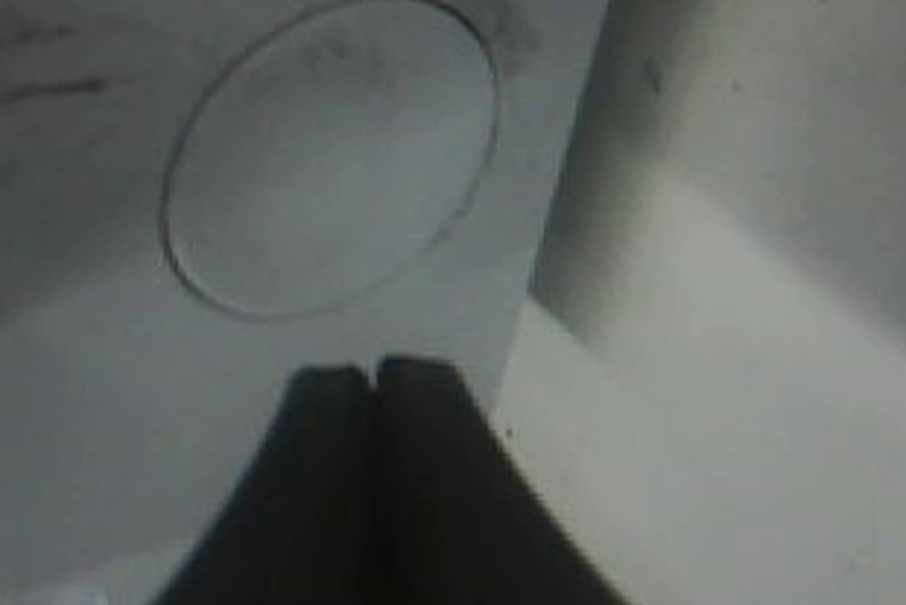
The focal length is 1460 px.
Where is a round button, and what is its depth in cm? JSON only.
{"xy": [328, 159], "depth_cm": 14.2}
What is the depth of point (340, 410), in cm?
10.6
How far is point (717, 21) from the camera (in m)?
0.159
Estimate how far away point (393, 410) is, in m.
0.106
